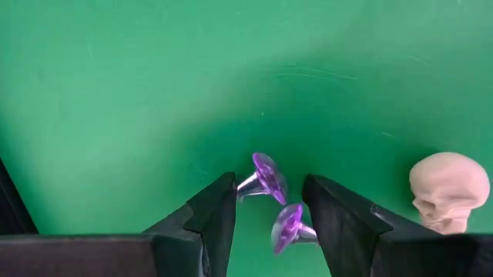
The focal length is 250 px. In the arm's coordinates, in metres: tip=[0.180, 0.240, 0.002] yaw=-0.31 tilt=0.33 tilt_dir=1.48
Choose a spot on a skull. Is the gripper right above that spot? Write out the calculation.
Skull: pixel (446, 188)
Going straight down, the gripper lands at: (272, 184)
Gap right in the picture ≈ 0.062 m
Gap up in the picture ≈ 0.002 m
Picture right, in the arm's axes = (cos(yaw), sin(yaw)) = (cos(-0.31), sin(-0.31)) = (0.952, -0.305)
Picture up, in the arm's axes = (-sin(yaw), cos(yaw)) = (0.305, 0.952)
Move = gap right × picture right + gap up × picture up = 0.062 × (0.952, -0.305) + 0.002 × (0.305, 0.952) = (0.060, -0.017) m
Target = tip + move = (0.180, 0.240) + (0.060, -0.017) = (0.240, 0.223) m
Length of the move = √(0.060² + (-0.017)²) = 0.062 m
Lined up (within 0.02 m)? 0.062 ≥ 0.02, so no
